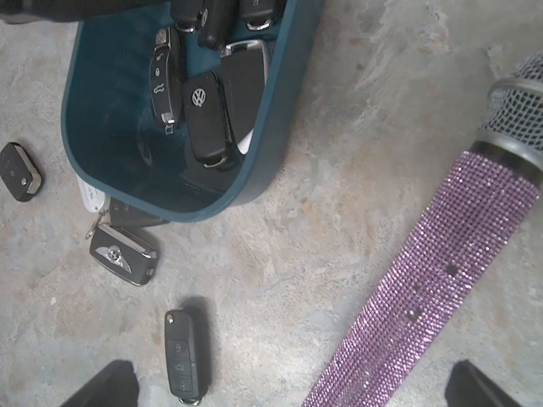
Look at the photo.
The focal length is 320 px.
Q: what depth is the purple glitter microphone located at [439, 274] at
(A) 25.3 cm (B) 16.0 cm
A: (B)
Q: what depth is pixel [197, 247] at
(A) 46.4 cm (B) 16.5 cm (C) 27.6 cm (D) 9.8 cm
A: (C)
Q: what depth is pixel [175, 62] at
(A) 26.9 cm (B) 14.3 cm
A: (A)
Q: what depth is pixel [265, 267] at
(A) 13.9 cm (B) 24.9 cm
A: (B)
